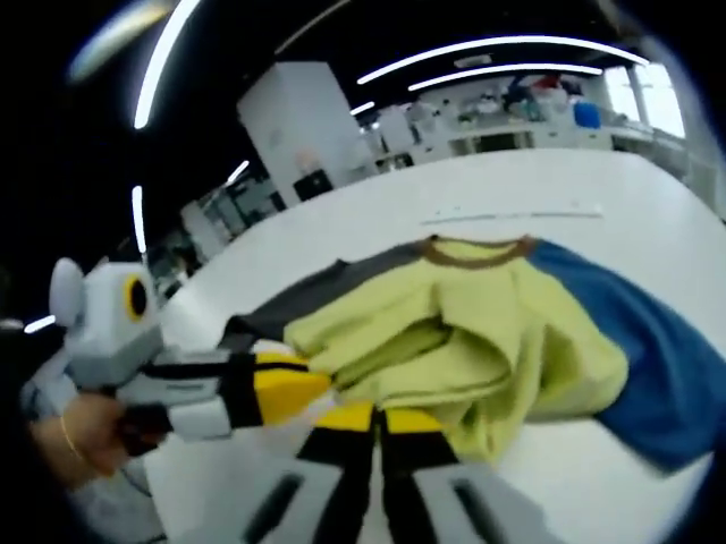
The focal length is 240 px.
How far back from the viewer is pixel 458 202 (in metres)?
0.395

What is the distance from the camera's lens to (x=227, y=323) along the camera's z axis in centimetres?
32.6

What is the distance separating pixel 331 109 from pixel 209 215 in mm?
3879

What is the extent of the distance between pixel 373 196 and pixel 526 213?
476 millimetres

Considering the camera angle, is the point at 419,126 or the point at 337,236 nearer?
the point at 337,236

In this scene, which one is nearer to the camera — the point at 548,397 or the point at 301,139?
the point at 548,397

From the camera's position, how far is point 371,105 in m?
4.127

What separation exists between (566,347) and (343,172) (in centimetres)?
262.5

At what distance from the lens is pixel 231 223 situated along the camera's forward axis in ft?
14.987

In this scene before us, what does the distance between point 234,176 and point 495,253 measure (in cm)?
556.8

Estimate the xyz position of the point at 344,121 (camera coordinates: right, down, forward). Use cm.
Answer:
(-32.3, -197.6, 226.6)

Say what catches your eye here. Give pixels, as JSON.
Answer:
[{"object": "garment", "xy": [489, 329]}]

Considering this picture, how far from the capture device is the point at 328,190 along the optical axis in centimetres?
225.2

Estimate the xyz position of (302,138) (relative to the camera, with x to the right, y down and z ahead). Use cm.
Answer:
(-73.1, -159.7, 205.9)

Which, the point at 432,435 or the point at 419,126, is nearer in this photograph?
the point at 432,435

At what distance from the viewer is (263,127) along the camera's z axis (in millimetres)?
2083

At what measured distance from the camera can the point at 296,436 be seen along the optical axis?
154 mm

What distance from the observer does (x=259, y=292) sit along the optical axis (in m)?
0.418
